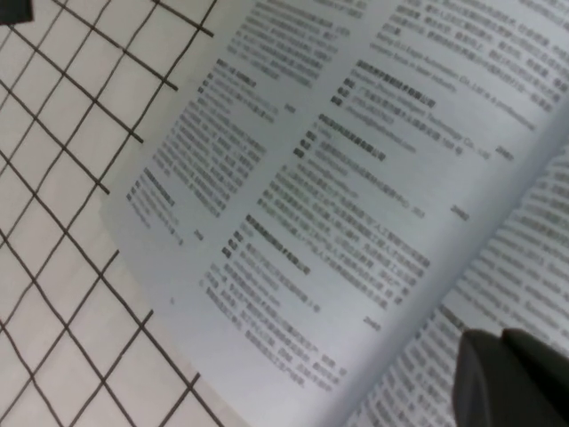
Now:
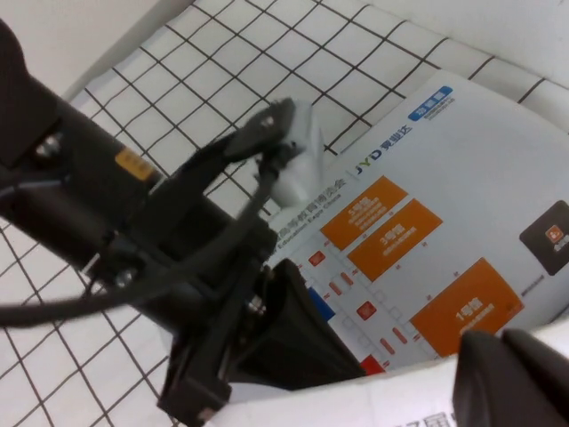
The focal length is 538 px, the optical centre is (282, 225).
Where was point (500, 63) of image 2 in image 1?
out of view
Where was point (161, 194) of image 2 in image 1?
moved
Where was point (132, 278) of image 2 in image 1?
moved
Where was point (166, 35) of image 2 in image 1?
out of view
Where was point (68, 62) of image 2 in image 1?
out of view
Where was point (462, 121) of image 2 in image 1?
out of view
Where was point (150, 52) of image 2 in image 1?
out of view
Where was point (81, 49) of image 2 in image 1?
out of view
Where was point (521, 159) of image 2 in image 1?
out of view
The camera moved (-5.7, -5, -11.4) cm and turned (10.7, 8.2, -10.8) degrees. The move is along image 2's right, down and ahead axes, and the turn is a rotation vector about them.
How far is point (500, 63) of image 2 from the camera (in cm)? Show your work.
Match in image 1: out of view, so can't triangulate
Depth: about 47.9 cm
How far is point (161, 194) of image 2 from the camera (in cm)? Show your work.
Match in image 1: it moved, so can't triangulate
Depth: about 22.9 cm
